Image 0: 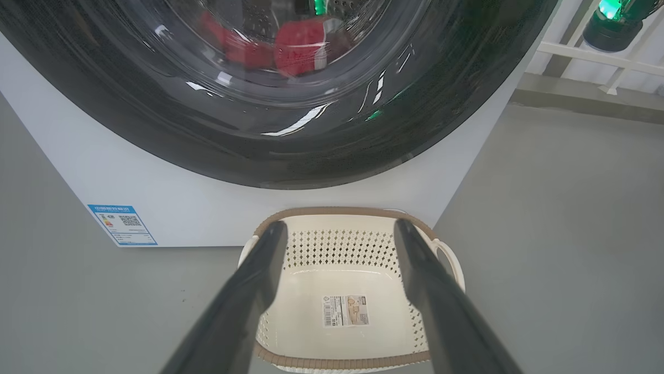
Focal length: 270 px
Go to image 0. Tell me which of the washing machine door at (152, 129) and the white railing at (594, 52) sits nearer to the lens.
the washing machine door
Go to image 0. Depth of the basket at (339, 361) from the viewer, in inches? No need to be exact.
11 inches
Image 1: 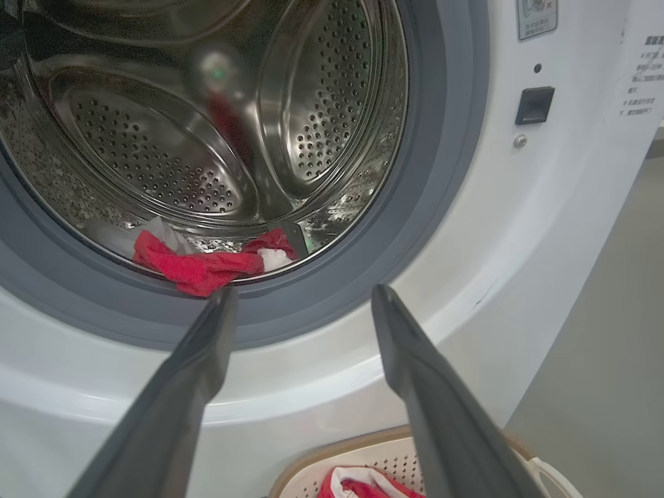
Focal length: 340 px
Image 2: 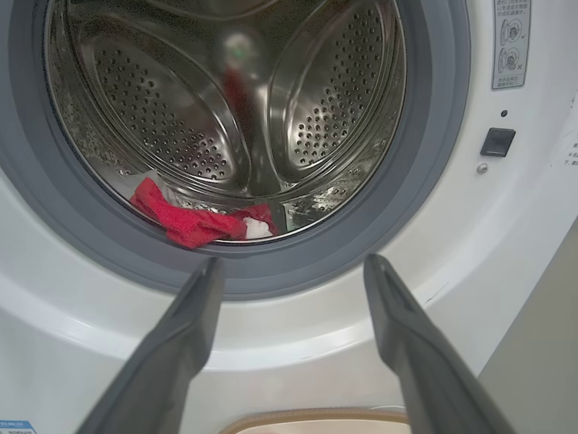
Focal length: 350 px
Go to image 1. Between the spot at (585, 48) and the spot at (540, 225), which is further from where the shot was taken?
the spot at (540, 225)
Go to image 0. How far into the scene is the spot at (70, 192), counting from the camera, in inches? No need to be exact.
23 inches
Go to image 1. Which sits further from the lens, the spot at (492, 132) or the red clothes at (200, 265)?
the red clothes at (200, 265)
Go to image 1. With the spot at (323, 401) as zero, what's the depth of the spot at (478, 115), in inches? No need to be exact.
-4 inches
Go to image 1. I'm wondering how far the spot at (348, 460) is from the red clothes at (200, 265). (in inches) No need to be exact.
11 inches
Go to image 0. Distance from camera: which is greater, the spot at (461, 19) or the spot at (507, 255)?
the spot at (507, 255)
